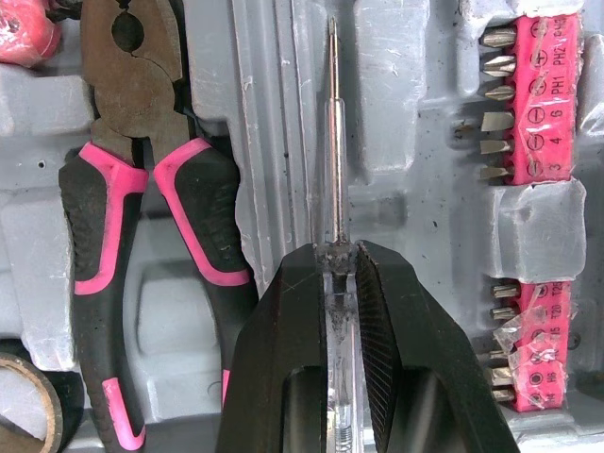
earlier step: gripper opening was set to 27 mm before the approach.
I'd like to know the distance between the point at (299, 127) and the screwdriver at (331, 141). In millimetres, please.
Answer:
10
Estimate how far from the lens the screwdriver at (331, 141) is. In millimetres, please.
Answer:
105
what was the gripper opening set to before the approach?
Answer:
it was set to 27 mm.
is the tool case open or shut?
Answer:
it's open, with the tools inside showing.
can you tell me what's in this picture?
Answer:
a black gripper is holding a clear-handled screwdriver over a grey tool tray, with black and pink pliers on the left and pink strips of screwdriver bits on the right.
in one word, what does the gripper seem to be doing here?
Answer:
grasping
